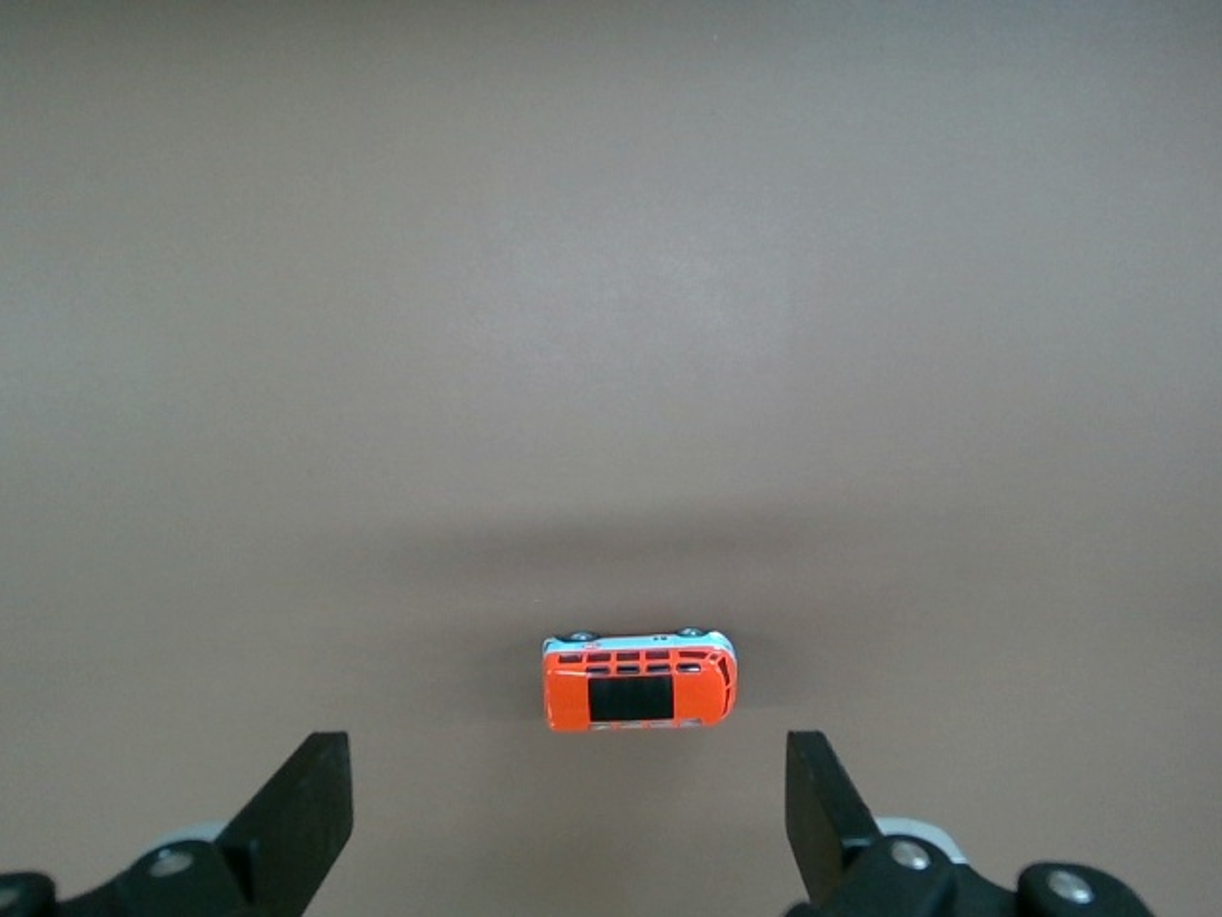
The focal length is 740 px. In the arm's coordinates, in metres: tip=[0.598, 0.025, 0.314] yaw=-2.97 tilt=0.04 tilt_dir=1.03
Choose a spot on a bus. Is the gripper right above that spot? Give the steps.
Bus: pixel (640, 684)
Going straight down, the gripper lands at: (615, 503)
Error right in the image ≈ 0.014 m
Error up in the image ≈ -0.098 m
Image right, in the arm's axes = (cos(yaw), sin(yaw)) = (cos(-2.97), sin(-2.97)) = (-0.985, -0.171)
Image up, in the arm's axes = (-sin(yaw), cos(yaw)) = (0.171, -0.985)
Move = error right × image right + error up × image up = 0.014 × (-0.985, -0.171) + (-0.098) × (0.171, -0.985) = (-0.031, 0.094) m
New position = tip + move = (0.598, 0.025) + (-0.031, 0.094) = (0.567, 0.119) m
Distance to move = √((-0.031)² + 0.094²) = 0.099 m
Lined up (within 0.02 m)? 0.099 ≥ 0.02, so no
